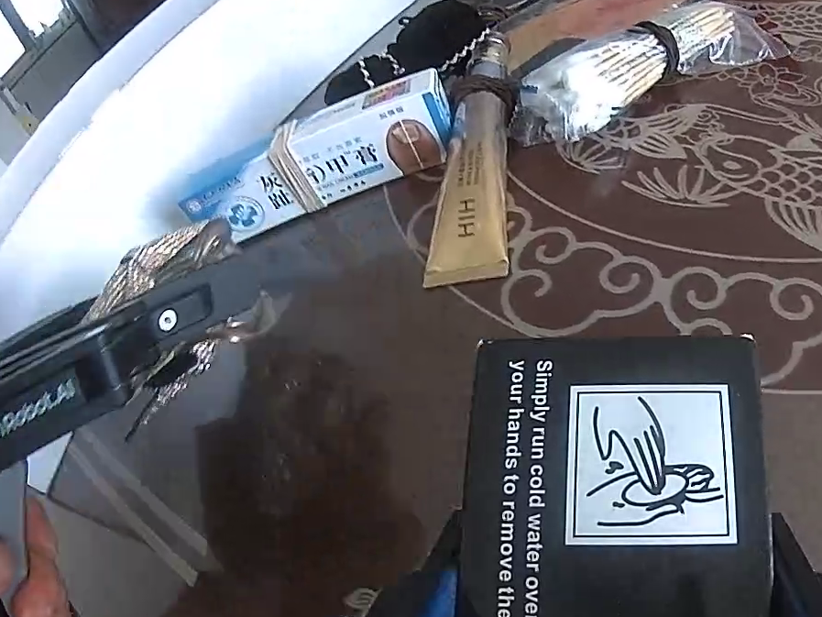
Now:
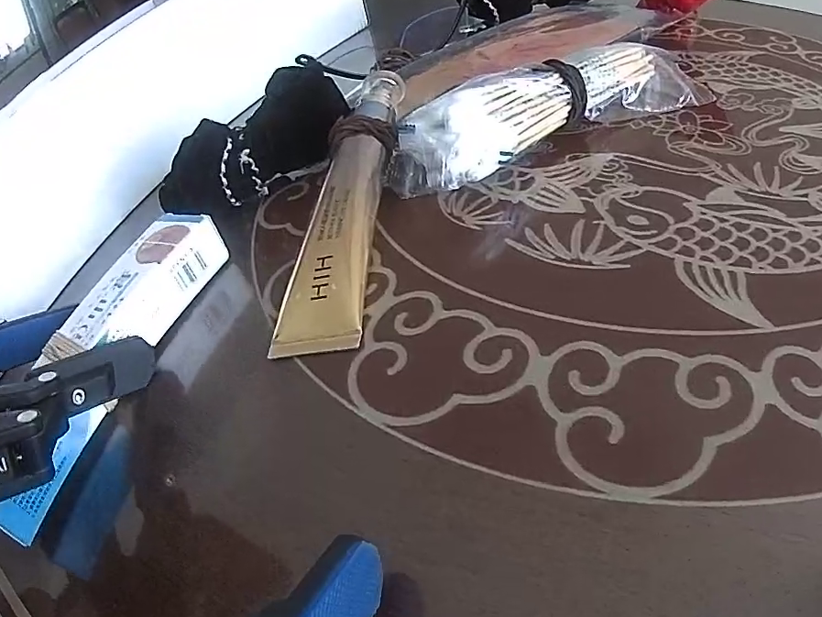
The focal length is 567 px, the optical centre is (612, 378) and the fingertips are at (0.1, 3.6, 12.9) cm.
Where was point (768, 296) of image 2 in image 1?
out of view
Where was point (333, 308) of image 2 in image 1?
[480, 243]
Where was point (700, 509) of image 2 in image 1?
[791, 396]
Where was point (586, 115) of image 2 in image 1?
[679, 69]
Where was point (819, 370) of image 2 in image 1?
out of view
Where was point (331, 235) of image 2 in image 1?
[470, 181]
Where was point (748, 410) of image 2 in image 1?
out of view
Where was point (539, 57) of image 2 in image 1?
[630, 15]
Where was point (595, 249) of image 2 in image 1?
[698, 190]
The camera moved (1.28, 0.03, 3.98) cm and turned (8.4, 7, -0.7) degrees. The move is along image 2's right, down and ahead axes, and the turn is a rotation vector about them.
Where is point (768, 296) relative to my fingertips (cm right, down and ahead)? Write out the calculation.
Same point in image 1: out of view, so can't triangulate
Estimated depth ≈ 15.9 cm
Right of the camera ≈ 4.5 cm
Down from the camera ≈ -2.4 cm
From the fingertips = (right, down, depth) - fingertips = (4.5, -2.4, 15.9) - (0.1, 3.6, 12.9) = (4.4, -6.0, 3.0) cm
Between the fingers? no
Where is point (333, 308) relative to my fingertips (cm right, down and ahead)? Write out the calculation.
Same point in image 1: (480, 243)
Lens distortion: too large to triangulate
Estimated depth ≈ 15.6 cm
Right of the camera ≈ -8.5 cm
Down from the camera ≈ -2.1 cm
From the fingertips = (right, down, depth) - fingertips = (-8.5, -2.1, 15.6) - (0.1, 3.6, 12.9) = (-8.6, -5.7, 2.7) cm
Between the fingers? no
